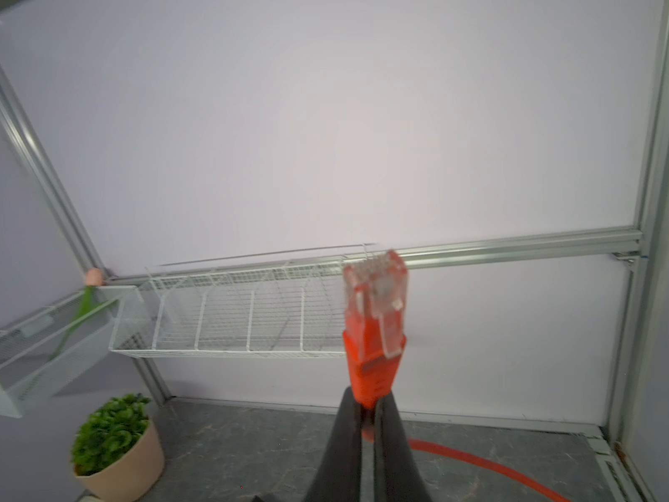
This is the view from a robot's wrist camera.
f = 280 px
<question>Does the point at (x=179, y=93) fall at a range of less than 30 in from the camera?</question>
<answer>Yes.</answer>
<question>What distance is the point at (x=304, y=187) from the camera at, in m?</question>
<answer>0.564</answer>
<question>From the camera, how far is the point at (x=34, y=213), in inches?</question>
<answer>28.9</answer>
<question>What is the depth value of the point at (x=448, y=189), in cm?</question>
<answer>47.6</answer>
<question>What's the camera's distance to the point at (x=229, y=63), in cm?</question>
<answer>52.6</answer>
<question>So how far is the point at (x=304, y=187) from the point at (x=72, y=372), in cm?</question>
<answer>60.1</answer>
